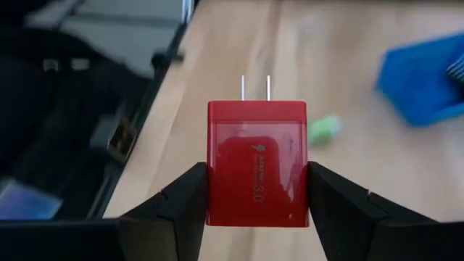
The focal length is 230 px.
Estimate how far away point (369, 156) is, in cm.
30.6
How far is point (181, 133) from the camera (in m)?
0.340
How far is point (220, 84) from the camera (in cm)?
38.8
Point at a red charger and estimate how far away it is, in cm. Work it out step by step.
Position in the image: (255, 162)
Endpoints: (257, 101), (257, 225)
Size in the image = 225 - 101 = 124 px
Physical size ~ 5.2 cm
Depth = focal length * physical size / size in the image = 230 * 5.2 / 124 = 9.6 cm
